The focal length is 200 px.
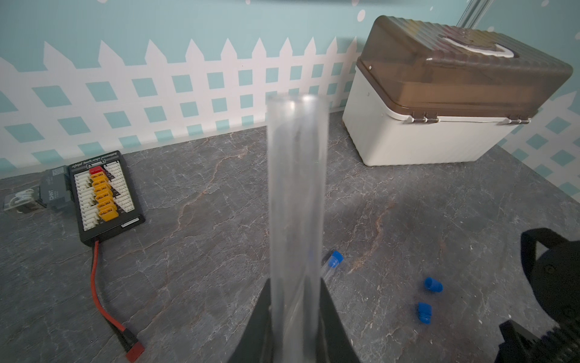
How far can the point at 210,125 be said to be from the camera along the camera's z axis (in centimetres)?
45.8

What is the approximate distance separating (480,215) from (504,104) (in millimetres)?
201

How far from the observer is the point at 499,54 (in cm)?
32.5

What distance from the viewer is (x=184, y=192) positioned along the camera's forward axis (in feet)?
1.112

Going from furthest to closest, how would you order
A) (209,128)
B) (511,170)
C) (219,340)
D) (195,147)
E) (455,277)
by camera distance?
1. (511,170)
2. (209,128)
3. (195,147)
4. (455,277)
5. (219,340)

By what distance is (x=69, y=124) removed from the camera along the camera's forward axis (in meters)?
0.339

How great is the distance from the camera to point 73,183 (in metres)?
0.299

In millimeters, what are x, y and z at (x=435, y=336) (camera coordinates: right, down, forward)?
(184, 195, 262)

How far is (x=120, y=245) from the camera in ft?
0.904

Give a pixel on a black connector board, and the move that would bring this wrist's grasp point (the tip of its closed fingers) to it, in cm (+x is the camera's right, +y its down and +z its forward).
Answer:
(104, 194), offset (-27.0, -2.5, 19.3)

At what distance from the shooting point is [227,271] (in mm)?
275

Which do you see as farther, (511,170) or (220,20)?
(511,170)

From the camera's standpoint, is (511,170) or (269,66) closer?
(269,66)

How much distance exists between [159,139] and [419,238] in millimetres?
534

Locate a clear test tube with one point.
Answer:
(296, 204)

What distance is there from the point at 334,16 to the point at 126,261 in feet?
1.784

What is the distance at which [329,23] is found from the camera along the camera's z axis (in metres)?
0.432

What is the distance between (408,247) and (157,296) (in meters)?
0.369

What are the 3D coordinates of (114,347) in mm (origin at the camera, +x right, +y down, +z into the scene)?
(-191, 170, 215)
